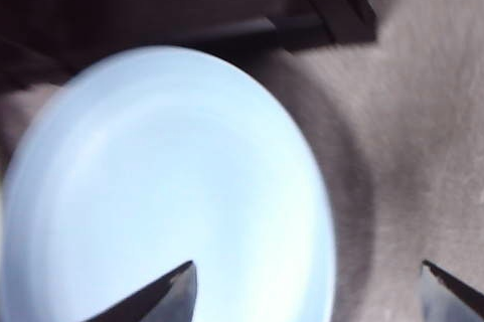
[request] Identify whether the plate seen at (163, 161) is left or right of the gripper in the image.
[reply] left
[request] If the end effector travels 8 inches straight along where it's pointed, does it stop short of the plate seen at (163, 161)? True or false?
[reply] false
